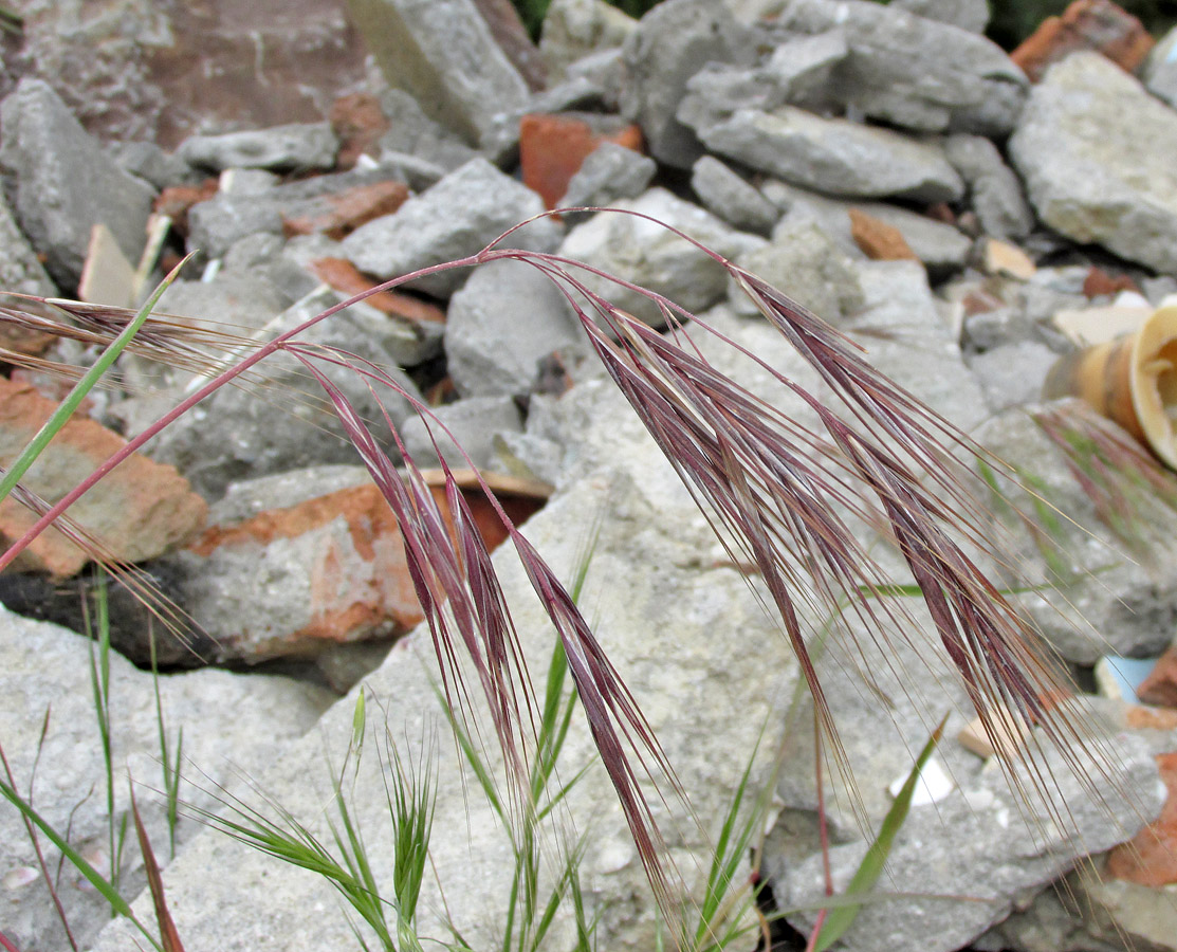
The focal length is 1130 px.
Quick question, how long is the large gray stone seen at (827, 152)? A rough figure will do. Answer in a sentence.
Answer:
A ruler laid along the large gray stone seen at (827, 152) would read about 18 cm.
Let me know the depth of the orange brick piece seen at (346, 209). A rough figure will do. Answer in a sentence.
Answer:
From the viewpoint of this photo, the orange brick piece seen at (346, 209) is 73 cm away.
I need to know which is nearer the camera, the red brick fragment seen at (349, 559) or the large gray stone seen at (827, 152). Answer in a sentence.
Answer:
Of the red brick fragment seen at (349, 559) and the large gray stone seen at (827, 152), the camera is closer to the red brick fragment.
